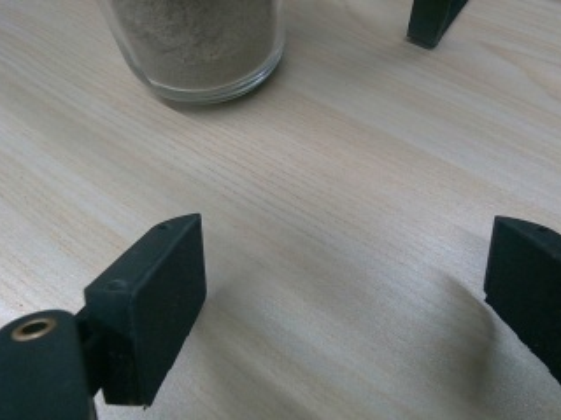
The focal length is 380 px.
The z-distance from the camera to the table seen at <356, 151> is 6.2 inches.
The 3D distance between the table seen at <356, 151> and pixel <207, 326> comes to 3.5 inches.
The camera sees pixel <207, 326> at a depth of 5.0 inches.
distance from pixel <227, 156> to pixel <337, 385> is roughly 3.9 inches
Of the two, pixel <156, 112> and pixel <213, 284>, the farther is pixel <156, 112>.
